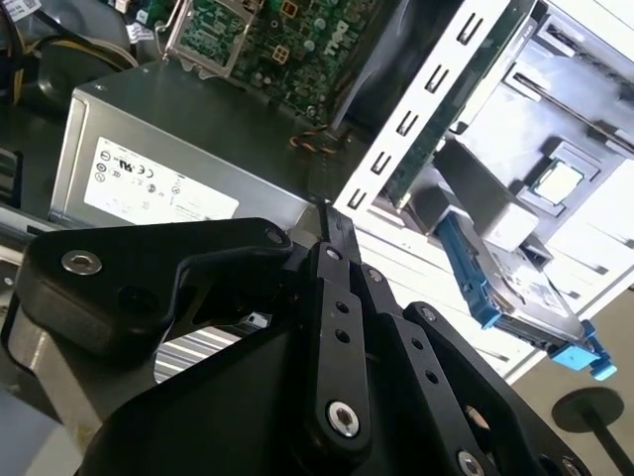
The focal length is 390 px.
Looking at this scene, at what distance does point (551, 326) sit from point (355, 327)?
0.824ft

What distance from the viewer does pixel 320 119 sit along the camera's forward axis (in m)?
0.335

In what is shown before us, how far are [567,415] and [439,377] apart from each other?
7.576 ft

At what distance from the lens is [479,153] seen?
0.357 metres

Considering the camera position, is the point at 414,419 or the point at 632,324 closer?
the point at 414,419

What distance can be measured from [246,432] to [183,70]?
28.8 cm

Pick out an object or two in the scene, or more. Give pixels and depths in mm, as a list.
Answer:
- ram (446, 130): 271 mm

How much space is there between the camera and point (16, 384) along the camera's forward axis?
0.075 meters

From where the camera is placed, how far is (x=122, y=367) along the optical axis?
6.8cm

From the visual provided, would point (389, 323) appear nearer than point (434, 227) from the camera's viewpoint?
Yes

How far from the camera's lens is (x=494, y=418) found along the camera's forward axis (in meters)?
0.087

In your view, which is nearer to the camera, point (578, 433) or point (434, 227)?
point (434, 227)

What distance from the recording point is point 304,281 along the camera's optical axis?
0.361ft

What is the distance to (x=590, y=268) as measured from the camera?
17.02 inches

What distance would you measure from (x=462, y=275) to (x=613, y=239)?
235mm

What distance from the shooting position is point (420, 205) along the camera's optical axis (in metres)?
0.385

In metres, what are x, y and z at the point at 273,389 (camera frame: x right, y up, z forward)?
(-0.008, -0.027, 0.071)

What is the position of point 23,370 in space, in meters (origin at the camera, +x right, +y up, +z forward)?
(-0.055, -0.025, 0.073)
